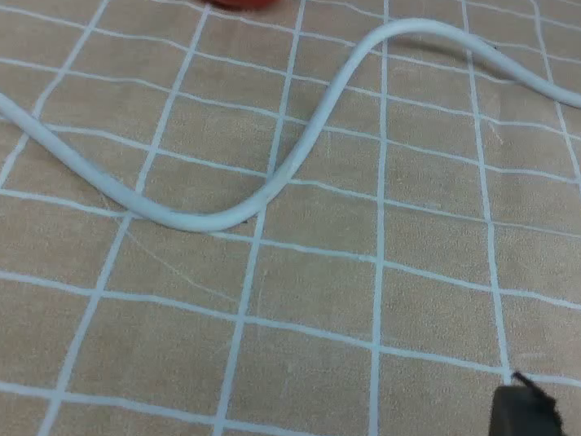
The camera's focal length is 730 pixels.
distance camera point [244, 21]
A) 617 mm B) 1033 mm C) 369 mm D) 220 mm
C
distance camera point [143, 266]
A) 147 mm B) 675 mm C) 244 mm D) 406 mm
C
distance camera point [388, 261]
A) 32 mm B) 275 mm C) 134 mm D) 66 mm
B
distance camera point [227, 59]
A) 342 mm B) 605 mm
A
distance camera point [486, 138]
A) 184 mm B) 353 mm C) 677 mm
B
